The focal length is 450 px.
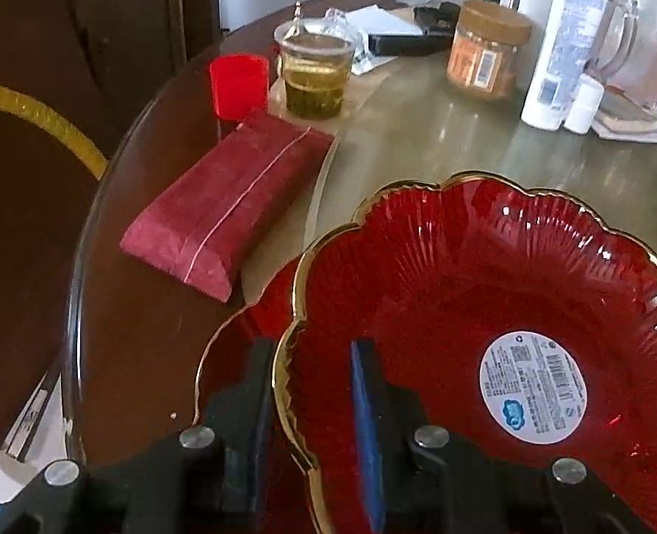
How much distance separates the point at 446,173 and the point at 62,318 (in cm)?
100.2

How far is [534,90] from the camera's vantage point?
1.169 ft

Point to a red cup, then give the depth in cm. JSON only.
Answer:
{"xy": [239, 84], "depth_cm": 37.0}

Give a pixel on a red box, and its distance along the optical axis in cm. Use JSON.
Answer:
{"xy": [232, 199], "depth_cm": 29.6}

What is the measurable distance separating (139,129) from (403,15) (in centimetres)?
42.1

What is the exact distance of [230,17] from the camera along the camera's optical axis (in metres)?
1.694

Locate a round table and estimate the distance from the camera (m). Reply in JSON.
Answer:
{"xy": [414, 148], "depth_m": 0.373}

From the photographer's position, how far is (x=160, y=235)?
0.272 m

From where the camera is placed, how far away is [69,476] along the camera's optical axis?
66mm

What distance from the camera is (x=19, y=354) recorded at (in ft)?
2.821

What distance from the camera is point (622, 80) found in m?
0.466

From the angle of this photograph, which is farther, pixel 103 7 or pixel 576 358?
pixel 103 7

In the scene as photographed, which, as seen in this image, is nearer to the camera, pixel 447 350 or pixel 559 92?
pixel 447 350

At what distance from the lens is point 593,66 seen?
0.418 metres

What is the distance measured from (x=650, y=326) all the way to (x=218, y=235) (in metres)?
0.239

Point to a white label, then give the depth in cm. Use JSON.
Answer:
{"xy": [533, 387], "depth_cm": 14.1}

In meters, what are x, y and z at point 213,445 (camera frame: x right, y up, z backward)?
(-0.021, -0.034, -0.079)

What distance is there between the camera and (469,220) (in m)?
0.164

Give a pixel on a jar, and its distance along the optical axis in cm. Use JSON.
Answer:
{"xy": [489, 48], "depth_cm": 35.1}

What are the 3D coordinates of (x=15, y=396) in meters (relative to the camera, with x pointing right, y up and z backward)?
(-0.729, -0.320, -0.851)

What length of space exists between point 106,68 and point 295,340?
1.267 m

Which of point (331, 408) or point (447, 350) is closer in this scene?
point (331, 408)
